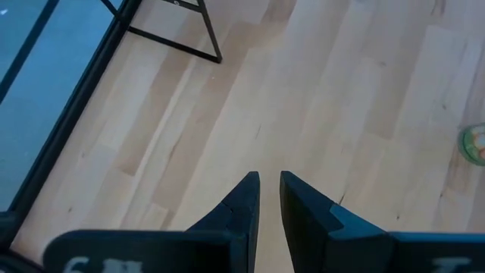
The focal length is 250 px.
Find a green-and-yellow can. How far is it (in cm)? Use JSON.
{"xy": [472, 133], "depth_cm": 36.9}
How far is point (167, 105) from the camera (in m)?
0.44
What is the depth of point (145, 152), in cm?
42.7
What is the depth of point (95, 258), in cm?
3.6
